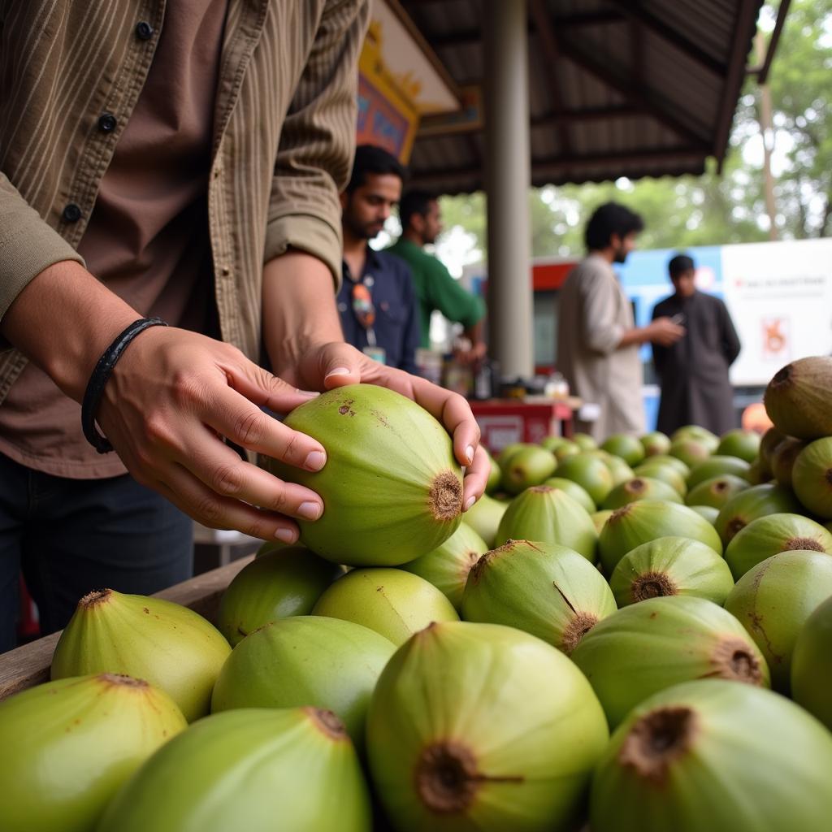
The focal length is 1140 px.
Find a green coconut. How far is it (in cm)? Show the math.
Position in the image: (377, 478)
Edge pixels: (337, 387), (413, 557)
Size in the image = √((413 − 337)² + (557 − 387)²) = 186 px
True size ≈ 15.5 cm
Distance from the camera = focal length × true size ÷ size in the image = 1140 × 15.5 ÷ 186 = 95.0 cm
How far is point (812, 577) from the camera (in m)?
0.895
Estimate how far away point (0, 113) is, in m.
1.055
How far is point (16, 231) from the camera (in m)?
0.963
